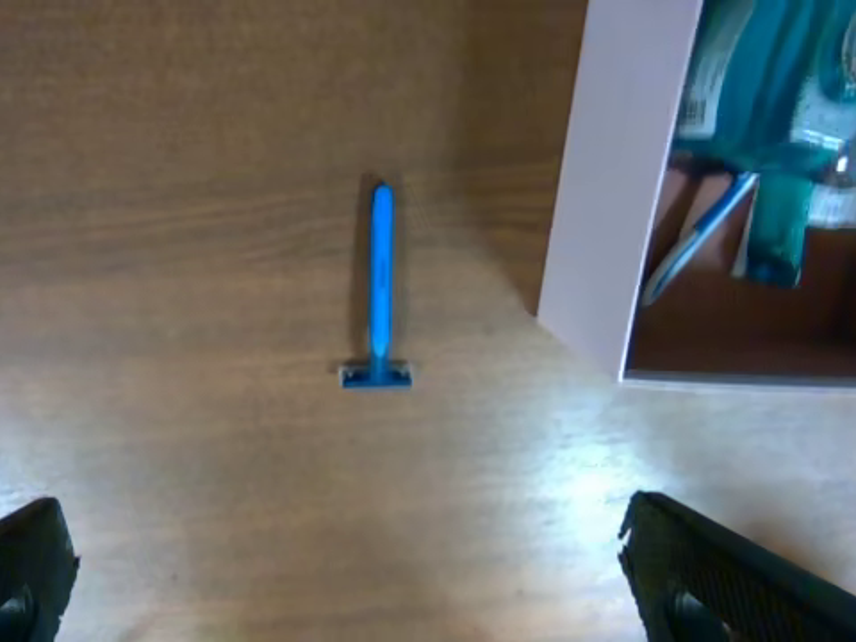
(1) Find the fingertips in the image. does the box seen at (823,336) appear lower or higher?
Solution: Higher.
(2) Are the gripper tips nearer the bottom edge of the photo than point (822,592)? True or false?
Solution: False.
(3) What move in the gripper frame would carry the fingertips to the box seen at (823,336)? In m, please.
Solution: Right: 0.289 meters, then down: 0.091 meters, then forward: 0.245 meters.
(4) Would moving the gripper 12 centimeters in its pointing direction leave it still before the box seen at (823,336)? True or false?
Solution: True.
